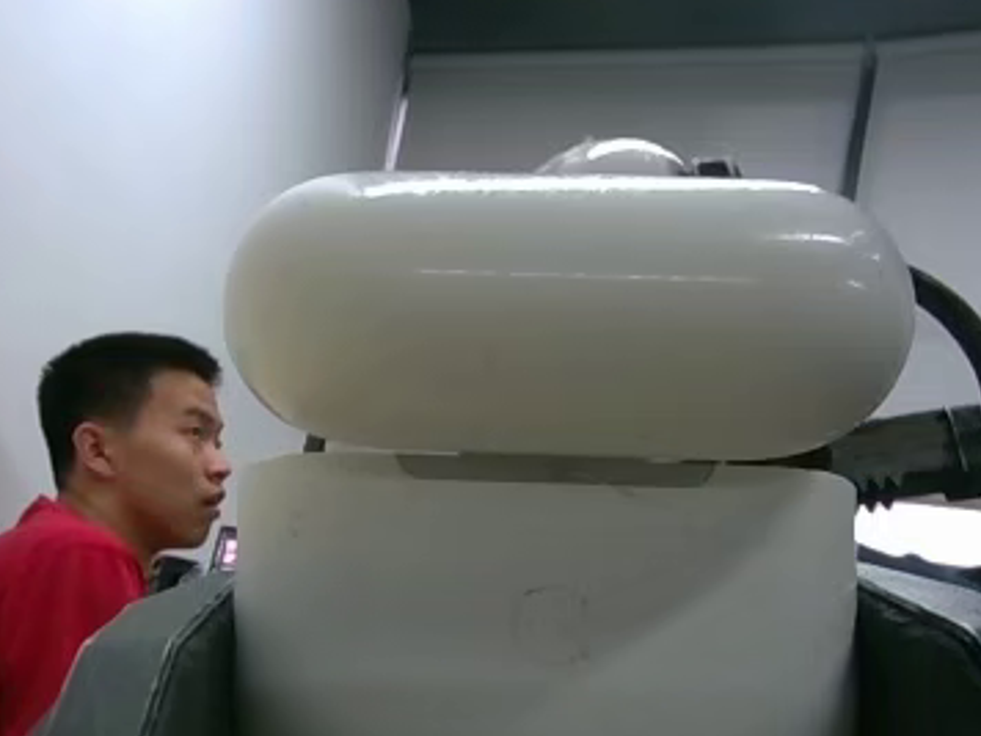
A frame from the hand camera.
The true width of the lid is 2.1 centimetres.
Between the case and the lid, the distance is 2.7 centimetres.
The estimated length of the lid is 5.2 centimetres.
